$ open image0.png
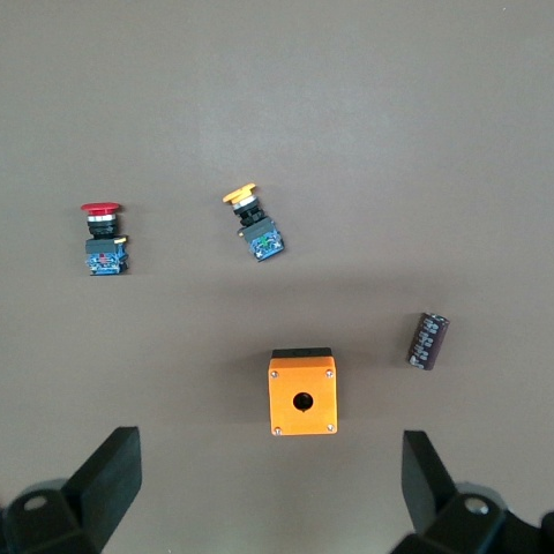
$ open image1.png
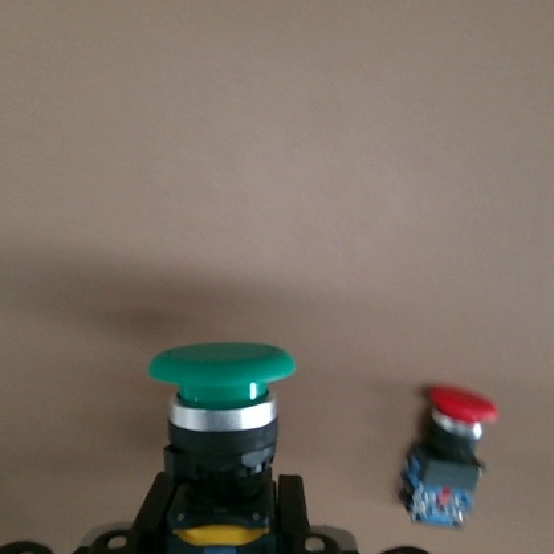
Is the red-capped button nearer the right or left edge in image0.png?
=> Left.
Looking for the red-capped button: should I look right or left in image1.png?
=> Right.
